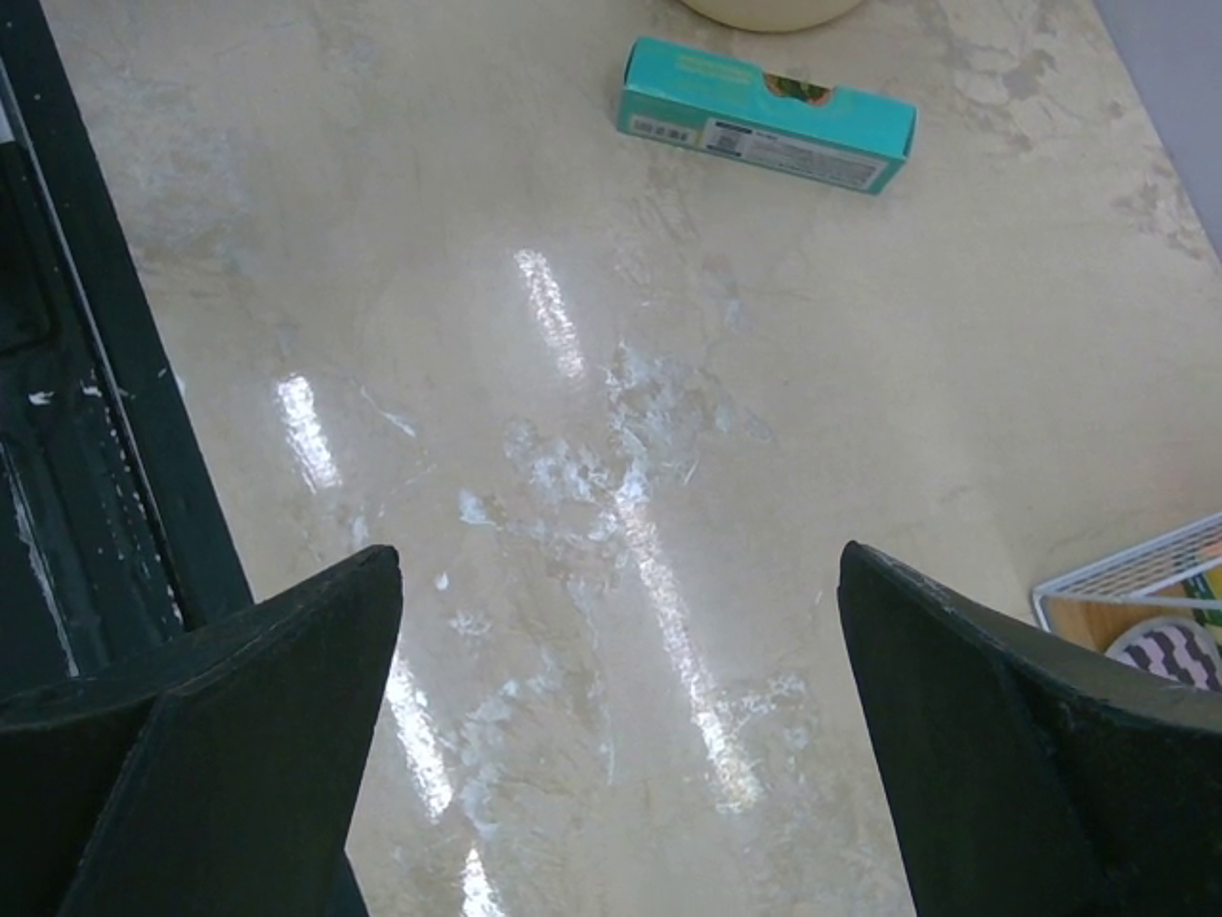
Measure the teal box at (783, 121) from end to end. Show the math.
Actual span ≈ 18.5 cm
Edges: (625, 82), (908, 152)
Apparent span = sqrt((908 - 625)^2 + (152 - 82)^2) = 292 px
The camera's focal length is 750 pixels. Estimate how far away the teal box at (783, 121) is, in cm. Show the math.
Depth = focal length * actual span / apparent span = 750 * 18.5 / 292 = 47.5 cm
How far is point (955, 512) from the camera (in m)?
0.500
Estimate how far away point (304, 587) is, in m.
0.118
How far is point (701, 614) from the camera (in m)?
0.475
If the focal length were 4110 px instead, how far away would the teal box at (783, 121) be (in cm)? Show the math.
Depth = focal length * actual span / apparent span = 4110 * 18.5 / 292 = 260.4 cm
